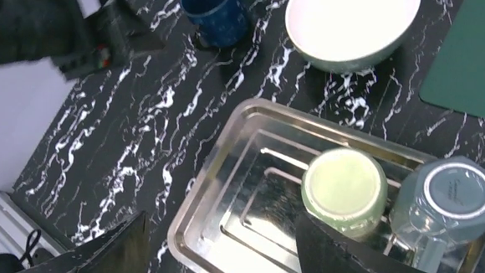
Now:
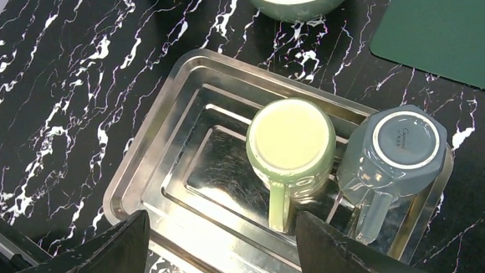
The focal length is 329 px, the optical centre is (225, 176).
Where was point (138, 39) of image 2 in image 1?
[199, 90]
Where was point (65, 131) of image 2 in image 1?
[134, 171]
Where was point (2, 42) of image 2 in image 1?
[83, 94]
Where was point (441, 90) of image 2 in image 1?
out of view
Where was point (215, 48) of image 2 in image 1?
[269, 96]
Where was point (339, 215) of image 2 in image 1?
[394, 255]
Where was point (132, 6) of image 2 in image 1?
[194, 60]
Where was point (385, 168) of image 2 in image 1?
[437, 217]
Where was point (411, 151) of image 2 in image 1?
[464, 201]
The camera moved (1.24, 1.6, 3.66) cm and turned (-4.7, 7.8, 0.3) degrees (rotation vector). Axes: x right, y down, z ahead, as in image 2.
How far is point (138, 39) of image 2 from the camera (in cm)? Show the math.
Same point in image 1: (199, 90)
Lens distortion: small
Corrected for the turn = (199, 90) rotated by (4.7, -7.8, -0.3) degrees = (151, 59)
Parallax in y = 59 − 39 = 20 px
Pixels from centre = 59 − 176 = -117 px
Depth = (focal length × move down − pixels from centre × move ahead) ÷ parallax = (329 × 1.6 − (-117) × 3.66) ÷ 20 = (526.4 − (-428.22)) ÷ 20 = 954.62 ÷ 20 = 47.7 cm
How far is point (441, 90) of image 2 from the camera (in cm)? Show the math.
Same point in image 1: out of view, so can't triangulate
Estimated depth ≈ 35.6 cm
